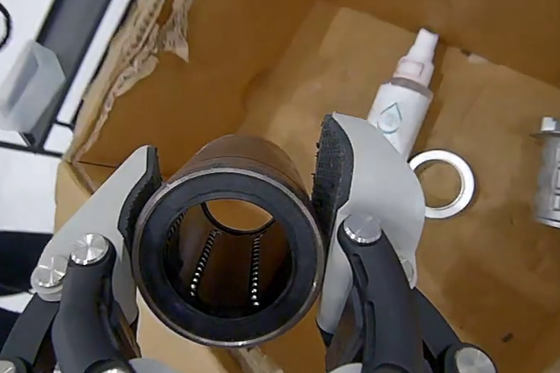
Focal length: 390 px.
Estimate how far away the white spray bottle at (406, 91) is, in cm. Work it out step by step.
Real span ~ 3.6 cm
Opposite edges: (384, 83), (431, 101)
Span in pixels = sqrt((431 - 384)**2 + (101 - 83)**2) = 50 px
Depth = focal length * real span / span in pixels = 390 * 3.6 / 50 = 28.1 cm
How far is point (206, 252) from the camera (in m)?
0.118
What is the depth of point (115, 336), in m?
0.069
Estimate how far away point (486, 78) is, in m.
0.279
